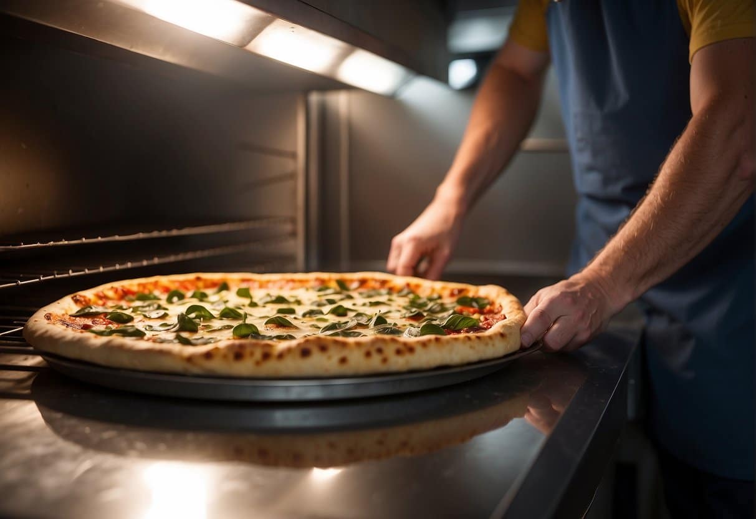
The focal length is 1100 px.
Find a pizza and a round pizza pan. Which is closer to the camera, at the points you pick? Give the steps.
Pizza: pixel (280, 325), depth ≈ 109.3 cm
Round pizza pan: pixel (275, 385), depth ≈ 90.7 cm
Depths: 90.7 < 109.3
Closer to the camera: round pizza pan
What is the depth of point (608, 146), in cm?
136.0
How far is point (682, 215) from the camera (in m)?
1.094
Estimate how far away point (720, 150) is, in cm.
108.9
